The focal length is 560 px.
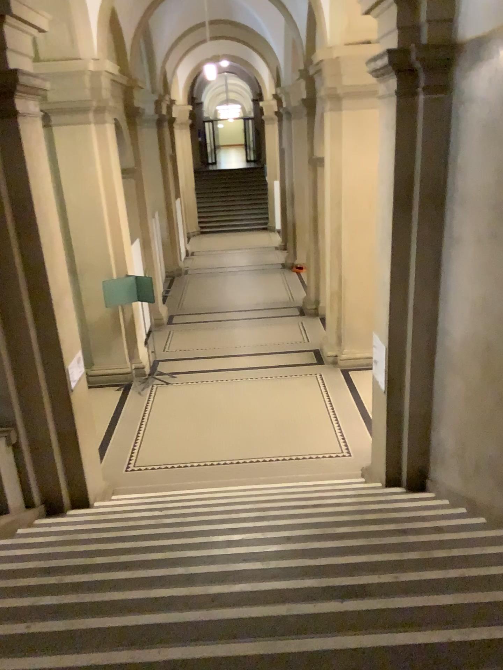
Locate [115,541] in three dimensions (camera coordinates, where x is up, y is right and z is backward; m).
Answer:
(-1.45, -0.91, -3.75)

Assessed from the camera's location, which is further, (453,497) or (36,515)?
(36,515)

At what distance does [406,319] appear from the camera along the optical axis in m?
4.66

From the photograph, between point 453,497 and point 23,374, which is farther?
point 23,374

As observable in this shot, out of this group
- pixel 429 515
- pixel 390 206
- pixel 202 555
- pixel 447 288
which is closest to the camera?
pixel 202 555

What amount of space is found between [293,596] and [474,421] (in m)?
1.90

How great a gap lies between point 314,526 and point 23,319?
2845 millimetres

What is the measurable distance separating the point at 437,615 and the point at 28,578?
217 centimetres

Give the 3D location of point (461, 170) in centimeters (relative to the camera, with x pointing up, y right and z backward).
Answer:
(110, 147, -388)

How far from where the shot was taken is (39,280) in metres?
4.66

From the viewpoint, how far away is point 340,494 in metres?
4.80

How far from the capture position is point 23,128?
4.86m

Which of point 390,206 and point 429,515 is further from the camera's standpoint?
point 390,206

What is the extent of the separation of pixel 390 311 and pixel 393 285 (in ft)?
0.74

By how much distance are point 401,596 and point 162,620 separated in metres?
1.06

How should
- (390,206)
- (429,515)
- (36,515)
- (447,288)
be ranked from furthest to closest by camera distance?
(36,515), (390,206), (447,288), (429,515)

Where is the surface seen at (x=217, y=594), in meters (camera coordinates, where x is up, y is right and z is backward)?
(-1.23, -0.15, -2.57)

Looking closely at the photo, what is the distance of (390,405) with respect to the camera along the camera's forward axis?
4.89m

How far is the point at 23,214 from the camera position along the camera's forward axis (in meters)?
4.51

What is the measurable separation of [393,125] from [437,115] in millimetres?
406

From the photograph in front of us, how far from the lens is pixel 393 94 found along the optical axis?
430 cm

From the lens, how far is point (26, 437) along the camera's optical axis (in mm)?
4777

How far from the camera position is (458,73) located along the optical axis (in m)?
3.74
